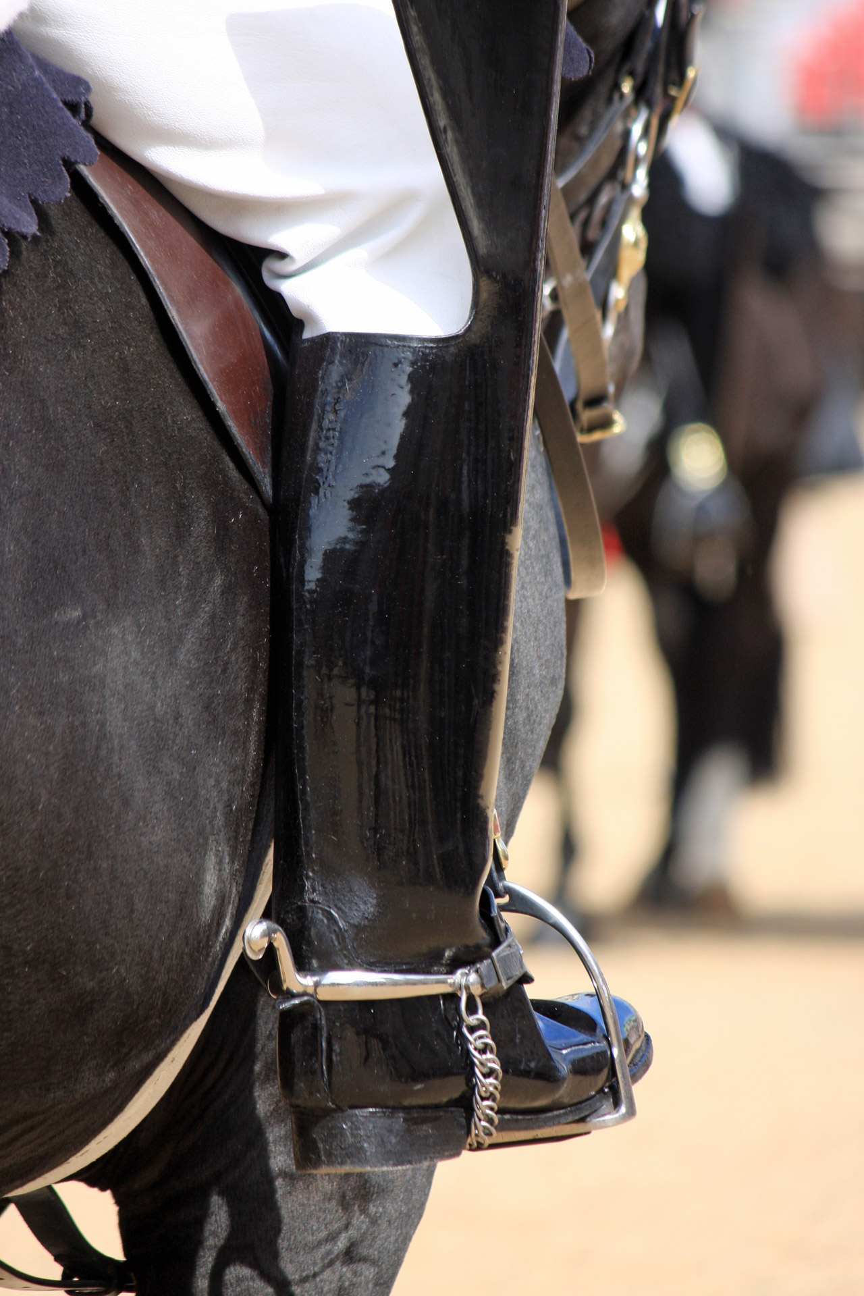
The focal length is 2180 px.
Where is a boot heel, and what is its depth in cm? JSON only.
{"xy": [377, 1138], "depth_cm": 116.7}
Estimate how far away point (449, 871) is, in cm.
118.3
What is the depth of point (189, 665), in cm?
111.0
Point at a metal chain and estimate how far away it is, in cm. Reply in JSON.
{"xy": [480, 1070], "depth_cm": 118.5}
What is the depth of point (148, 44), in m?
1.110
